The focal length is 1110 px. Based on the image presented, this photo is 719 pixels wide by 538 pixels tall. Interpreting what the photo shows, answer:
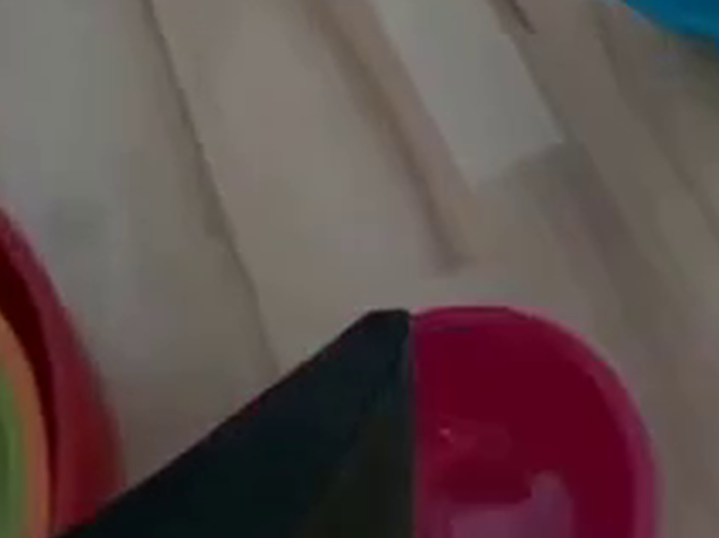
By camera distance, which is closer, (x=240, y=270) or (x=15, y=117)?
(x=240, y=270)

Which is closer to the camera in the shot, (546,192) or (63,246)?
(546,192)

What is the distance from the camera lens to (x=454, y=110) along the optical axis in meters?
0.441

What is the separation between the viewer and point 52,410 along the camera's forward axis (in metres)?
0.339

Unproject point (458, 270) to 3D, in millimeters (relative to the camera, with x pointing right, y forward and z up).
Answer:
(39, 414, 0)

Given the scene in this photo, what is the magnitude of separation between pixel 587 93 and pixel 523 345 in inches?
5.00

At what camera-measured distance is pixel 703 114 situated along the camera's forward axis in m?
0.398

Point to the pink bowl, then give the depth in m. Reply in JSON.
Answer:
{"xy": [495, 498], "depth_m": 0.366}

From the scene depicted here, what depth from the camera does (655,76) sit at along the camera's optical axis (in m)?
0.411

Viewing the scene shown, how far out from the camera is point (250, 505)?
67mm

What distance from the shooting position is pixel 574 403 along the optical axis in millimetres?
339

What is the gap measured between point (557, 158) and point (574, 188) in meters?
0.015

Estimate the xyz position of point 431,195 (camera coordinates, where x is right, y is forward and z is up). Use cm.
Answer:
(3.0, 43.0, 2.9)

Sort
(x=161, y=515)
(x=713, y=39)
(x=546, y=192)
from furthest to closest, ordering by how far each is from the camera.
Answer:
(x=546, y=192) > (x=713, y=39) > (x=161, y=515)

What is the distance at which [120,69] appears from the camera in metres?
0.519

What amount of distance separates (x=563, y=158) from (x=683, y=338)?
0.281 feet

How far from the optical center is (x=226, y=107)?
487 mm

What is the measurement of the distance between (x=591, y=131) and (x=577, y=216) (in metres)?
0.036
